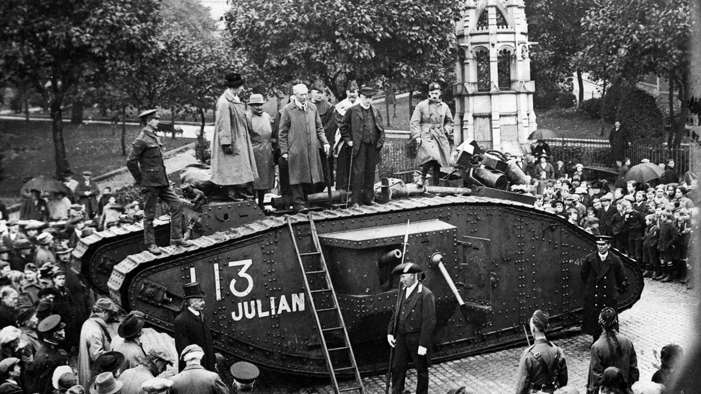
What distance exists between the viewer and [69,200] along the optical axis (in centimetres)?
2084

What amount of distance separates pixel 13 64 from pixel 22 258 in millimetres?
7312

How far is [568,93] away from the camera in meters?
39.5

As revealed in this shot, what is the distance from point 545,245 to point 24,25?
16244 mm

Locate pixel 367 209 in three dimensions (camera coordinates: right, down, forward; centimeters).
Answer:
(25, 18, 1100)

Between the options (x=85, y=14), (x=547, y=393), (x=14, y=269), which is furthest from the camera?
(x=85, y=14)

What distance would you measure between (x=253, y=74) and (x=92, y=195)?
9.34 metres

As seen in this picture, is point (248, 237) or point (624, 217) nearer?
point (248, 237)

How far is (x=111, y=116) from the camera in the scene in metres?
40.5

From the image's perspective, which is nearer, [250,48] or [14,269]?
[14,269]

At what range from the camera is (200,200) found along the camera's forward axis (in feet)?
35.0

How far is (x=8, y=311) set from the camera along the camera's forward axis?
10.6 m

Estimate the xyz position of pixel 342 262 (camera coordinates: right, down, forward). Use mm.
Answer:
(-113, 899, 10344)

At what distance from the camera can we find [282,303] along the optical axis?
1034 centimetres

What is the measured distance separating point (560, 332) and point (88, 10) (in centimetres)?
1762

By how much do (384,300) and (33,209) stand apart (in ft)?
43.1

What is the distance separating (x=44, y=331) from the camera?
8.62 m

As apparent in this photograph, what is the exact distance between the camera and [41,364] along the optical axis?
8.52 m

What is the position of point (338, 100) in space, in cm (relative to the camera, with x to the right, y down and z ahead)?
(-50, -403, 3145)

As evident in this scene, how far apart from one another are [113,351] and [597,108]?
31.8 meters

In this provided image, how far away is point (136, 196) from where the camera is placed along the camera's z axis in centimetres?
2545

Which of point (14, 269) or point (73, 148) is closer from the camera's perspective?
point (14, 269)

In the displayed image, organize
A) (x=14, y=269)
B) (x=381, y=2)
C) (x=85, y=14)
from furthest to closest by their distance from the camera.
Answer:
(x=381, y=2) > (x=85, y=14) > (x=14, y=269)
